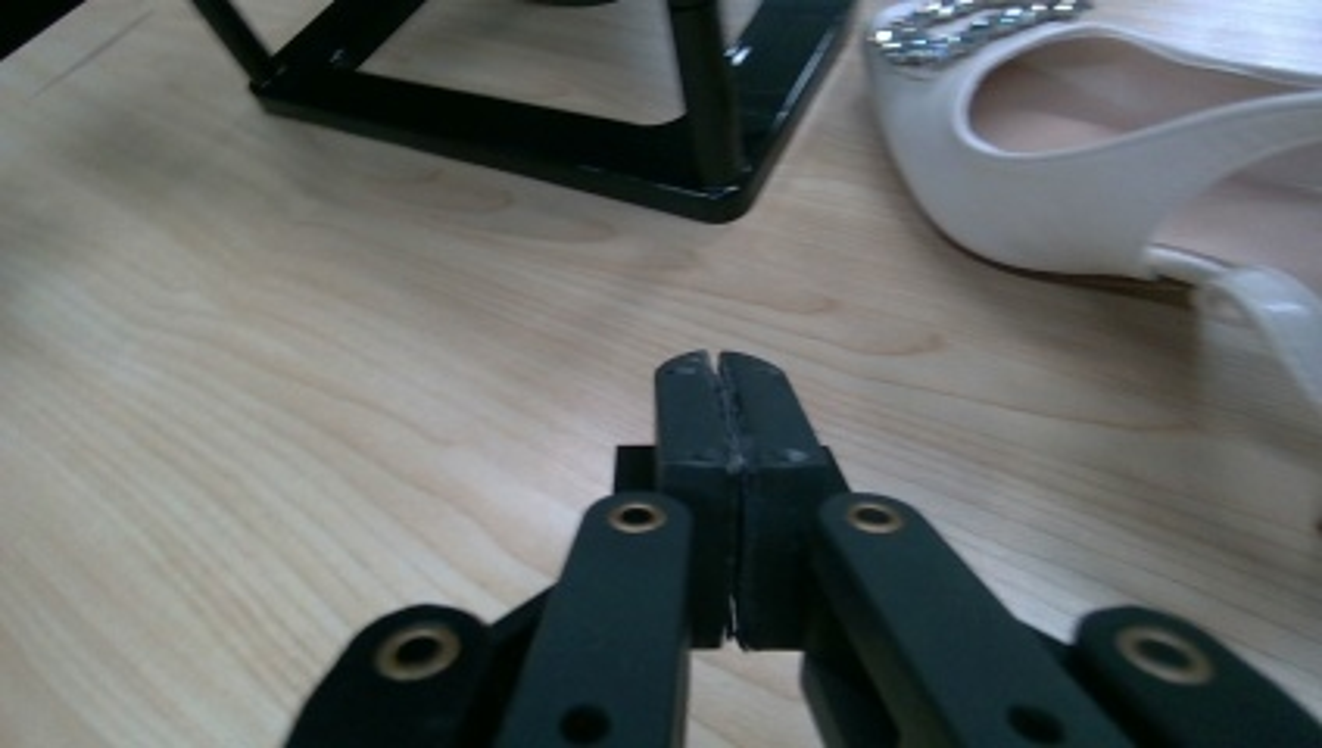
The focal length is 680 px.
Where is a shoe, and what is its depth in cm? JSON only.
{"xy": [1108, 154], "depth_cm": 15.0}
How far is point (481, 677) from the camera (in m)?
0.054
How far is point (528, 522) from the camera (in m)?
0.196
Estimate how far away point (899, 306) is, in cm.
20.9
